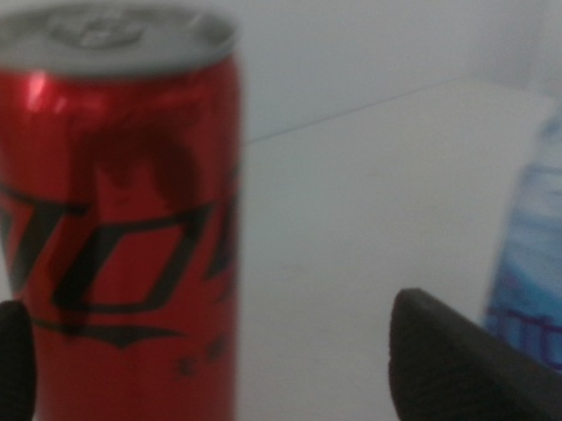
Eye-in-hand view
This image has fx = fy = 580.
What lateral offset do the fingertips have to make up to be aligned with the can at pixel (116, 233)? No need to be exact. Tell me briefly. For the can at pixel (116, 233): 4 centimetres to the left.
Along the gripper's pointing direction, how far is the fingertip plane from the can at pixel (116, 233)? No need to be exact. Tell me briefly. Roughly 12 centimetres ahead of the tips.
